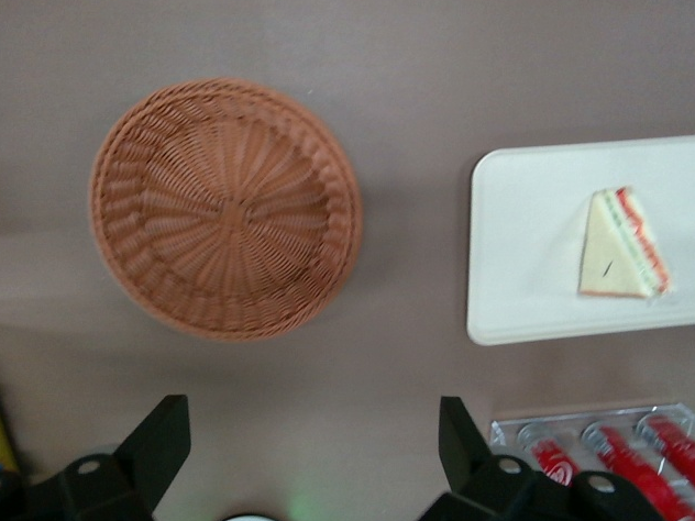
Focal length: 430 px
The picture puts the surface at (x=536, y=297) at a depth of 23.1 inches.
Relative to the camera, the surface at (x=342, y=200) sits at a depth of 18.8 inches.
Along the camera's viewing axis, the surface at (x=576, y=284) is 23.1 inches out.
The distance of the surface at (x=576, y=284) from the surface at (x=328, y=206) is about 14.3 inches.
